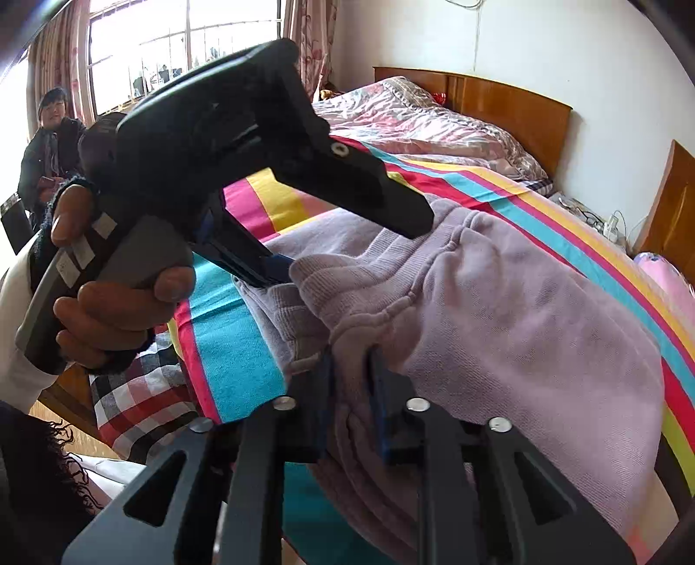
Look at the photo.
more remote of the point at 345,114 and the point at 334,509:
the point at 345,114
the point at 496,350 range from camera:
13 cm
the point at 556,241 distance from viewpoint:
30 cm
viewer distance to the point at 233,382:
17 cm
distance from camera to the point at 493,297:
16 cm
